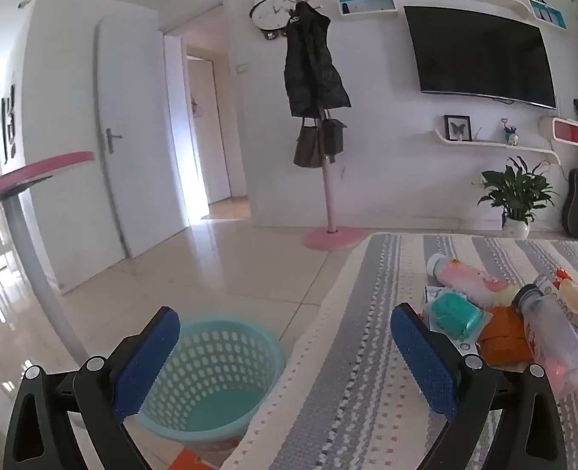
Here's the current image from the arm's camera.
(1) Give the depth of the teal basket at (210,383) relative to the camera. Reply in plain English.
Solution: 497 millimetres.
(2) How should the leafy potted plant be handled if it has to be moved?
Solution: Hold the pot, keep it upright.
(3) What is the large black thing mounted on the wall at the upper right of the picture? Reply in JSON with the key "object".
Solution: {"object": "television"}
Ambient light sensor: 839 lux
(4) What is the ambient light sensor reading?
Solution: 839 lux
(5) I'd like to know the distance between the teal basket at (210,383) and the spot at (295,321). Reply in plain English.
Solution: Roughly 501 millimetres in a straight line.
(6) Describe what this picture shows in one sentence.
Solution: A robot gripper with blue pads is over a striped cloth holding bottles and other items, in a white room with a round basket on the tiled floor, a coat stand, a potted plant and a wall-mounted TV.
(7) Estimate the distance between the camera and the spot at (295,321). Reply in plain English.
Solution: 956 millimetres.
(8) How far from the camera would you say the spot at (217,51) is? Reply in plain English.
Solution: It's 2803 millimetres away.
